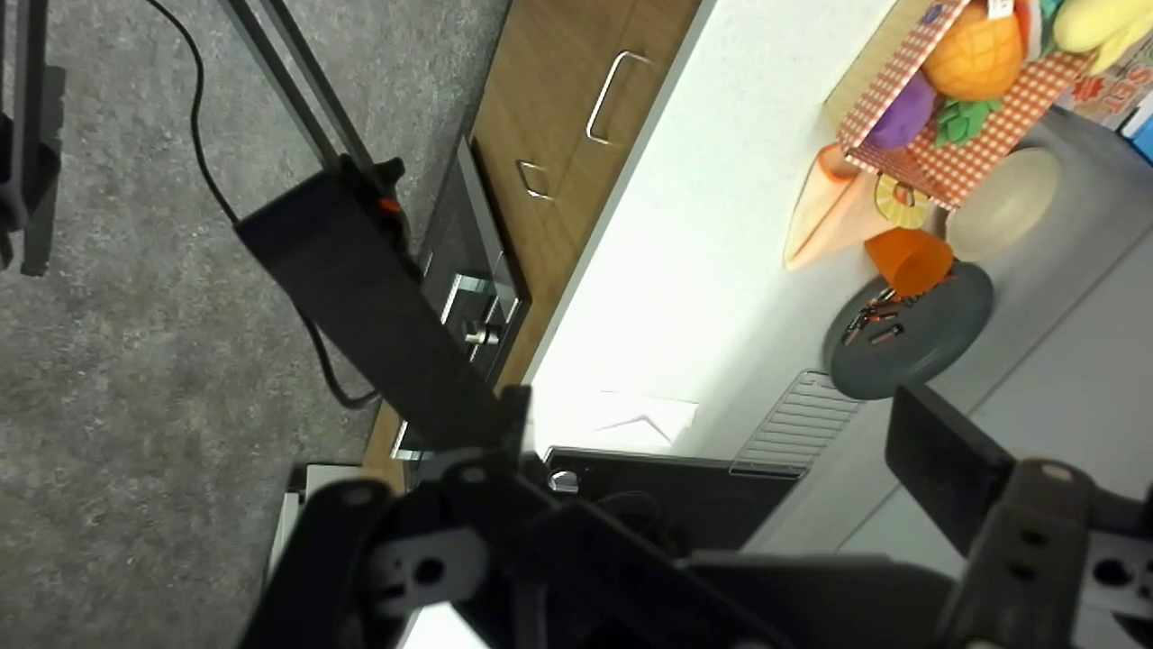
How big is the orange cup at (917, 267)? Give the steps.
Actual size ≈ 8.1 cm
Endpoints: (897, 227), (928, 290)
Size in the image = √((928 − 897)² + (290 − 227)²) = 70 px
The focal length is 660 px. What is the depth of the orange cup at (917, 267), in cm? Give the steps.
Distance from the camera = focal length × actual size / size in the image = 660 × 8.1 / 70 = 76.4 cm
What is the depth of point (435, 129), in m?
1.421
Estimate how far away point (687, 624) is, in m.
0.074
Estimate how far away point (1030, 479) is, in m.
0.113
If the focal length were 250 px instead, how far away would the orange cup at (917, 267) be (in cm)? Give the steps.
Distance from the camera = focal length × actual size / size in the image = 250 × 8.1 / 70 = 28.9 cm
